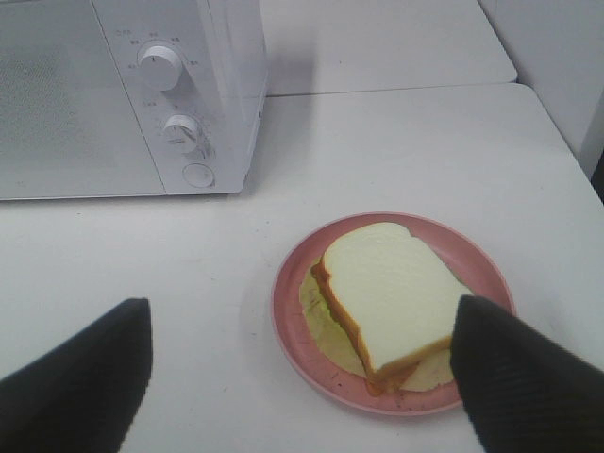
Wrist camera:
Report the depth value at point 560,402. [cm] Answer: 7.7
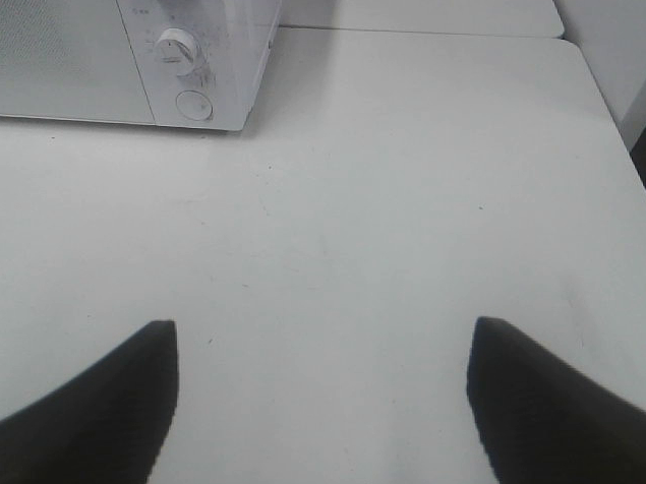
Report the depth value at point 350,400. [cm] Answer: 36.5
